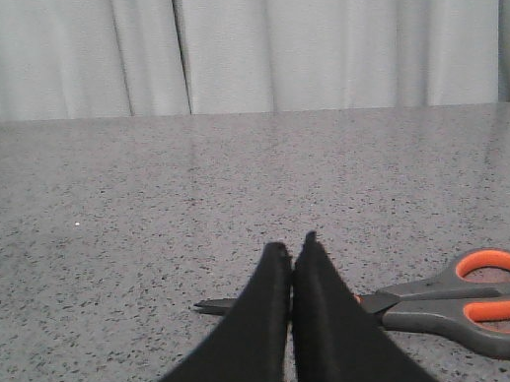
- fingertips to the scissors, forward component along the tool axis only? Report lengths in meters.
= 0.100
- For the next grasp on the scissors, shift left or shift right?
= right
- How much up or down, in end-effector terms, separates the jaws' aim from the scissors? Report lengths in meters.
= 0.091 down
